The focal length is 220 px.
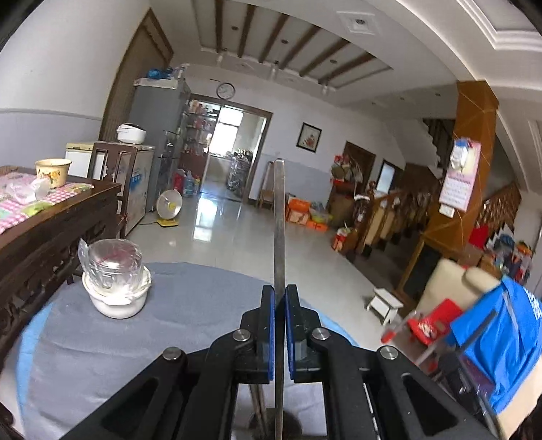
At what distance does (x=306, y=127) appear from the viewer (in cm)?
449.3

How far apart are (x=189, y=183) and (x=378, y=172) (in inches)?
177.40

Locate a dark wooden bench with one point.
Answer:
(41,235)

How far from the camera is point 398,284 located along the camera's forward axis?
208.3cm

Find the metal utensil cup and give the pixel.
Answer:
[274,434]

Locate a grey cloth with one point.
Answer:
(95, 351)

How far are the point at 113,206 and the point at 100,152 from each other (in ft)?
2.779

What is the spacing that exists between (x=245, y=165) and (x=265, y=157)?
468mm

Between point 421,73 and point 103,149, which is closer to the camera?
point 103,149

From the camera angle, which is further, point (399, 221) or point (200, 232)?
point (399, 221)

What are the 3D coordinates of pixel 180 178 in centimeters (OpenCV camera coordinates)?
(-166.8, -78.1, 381.3)

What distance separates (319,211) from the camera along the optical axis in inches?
185.21

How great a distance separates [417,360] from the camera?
1.048 meters

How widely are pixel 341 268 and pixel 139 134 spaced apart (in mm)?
2832

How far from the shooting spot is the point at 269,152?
4.499 metres

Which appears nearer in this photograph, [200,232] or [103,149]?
[103,149]

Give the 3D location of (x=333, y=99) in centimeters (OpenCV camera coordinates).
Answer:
(130.1, -256.4, 408.0)

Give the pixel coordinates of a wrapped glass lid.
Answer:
[115, 279]

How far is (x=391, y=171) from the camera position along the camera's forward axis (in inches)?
208.54

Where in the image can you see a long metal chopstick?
(279, 217)

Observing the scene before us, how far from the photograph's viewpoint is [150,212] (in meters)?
2.687

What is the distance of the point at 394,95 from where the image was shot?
3080 millimetres
